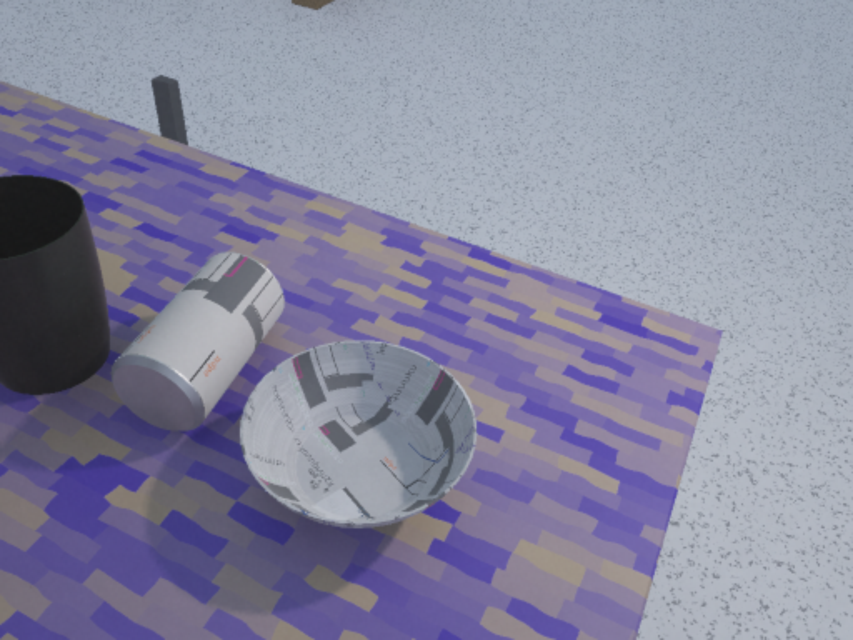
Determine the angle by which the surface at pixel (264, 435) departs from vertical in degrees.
35
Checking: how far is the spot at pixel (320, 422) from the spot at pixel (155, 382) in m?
0.109
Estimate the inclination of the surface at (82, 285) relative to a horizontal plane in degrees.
88
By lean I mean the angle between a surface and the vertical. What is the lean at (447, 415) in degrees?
35
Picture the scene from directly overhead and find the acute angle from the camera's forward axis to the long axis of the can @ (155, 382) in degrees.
14
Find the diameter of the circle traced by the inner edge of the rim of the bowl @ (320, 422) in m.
0.139
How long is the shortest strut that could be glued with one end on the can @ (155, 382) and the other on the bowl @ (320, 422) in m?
0.029
